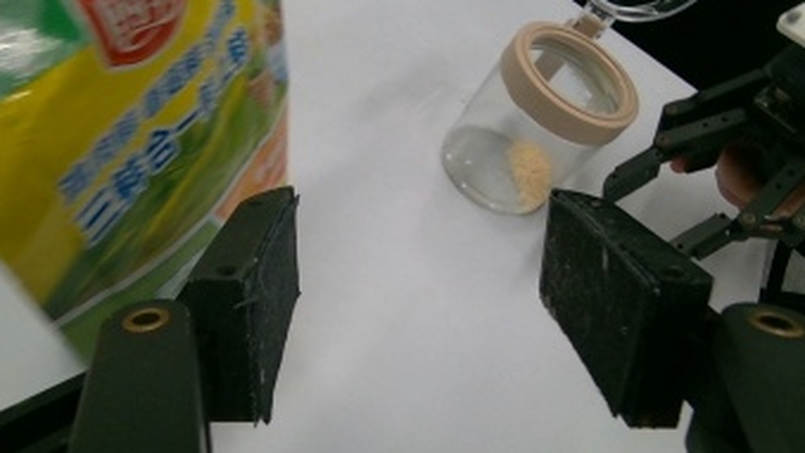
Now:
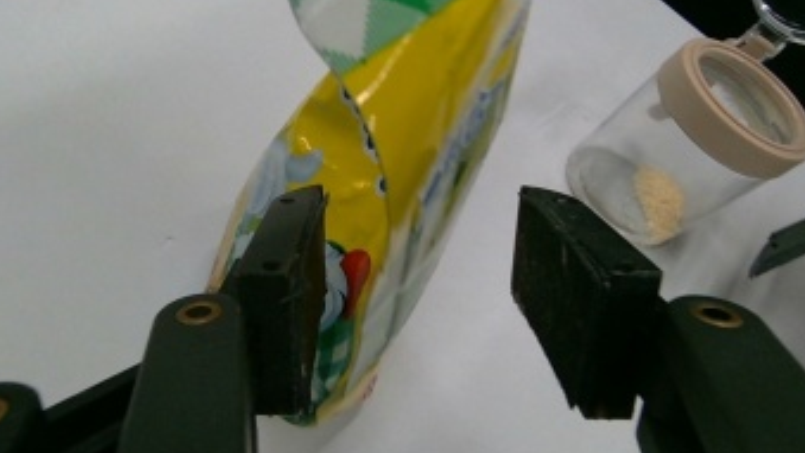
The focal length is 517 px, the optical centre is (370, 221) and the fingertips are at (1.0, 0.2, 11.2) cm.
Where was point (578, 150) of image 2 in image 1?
[452, 132]
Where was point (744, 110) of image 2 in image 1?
[587, 82]
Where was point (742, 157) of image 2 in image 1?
[578, 131]
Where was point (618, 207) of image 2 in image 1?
[491, 183]
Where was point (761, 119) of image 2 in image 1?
[599, 90]
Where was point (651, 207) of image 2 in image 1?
[523, 178]
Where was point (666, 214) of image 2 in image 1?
[536, 183]
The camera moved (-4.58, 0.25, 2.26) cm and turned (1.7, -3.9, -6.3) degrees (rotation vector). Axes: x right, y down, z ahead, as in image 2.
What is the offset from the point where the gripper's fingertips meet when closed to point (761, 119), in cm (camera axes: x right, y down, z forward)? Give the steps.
In image 1: (599, 90)
Lens distortion: small
Corrected for the turn = (599, 90) rotated by (-1.7, 3.9, 6.3) degrees = (653, 131)
Disparity in x = 653 - 761 = -108 px
Pixels from centre = 653 - 370 = 283 px
Depth = (focal length · move right - pixels from centre · move ahead) / disparity = (517 · (-4.58) - 283 · 2.26) / (-108) = (-2367.86 - 639.58) / (-108) = -3007.44 / (-108) = 27.8 cm
Right of the camera ≈ 21.2 cm
Down from the camera ≈ -5.5 cm
From the fingertips = (right, down, depth) - fingertips = (21.2, -5.5, 27.8) - (1.0, 0.2, 11.2) = (20.2, -5.7, 16.6) cm
Would the fingertips close on that exact spot? no
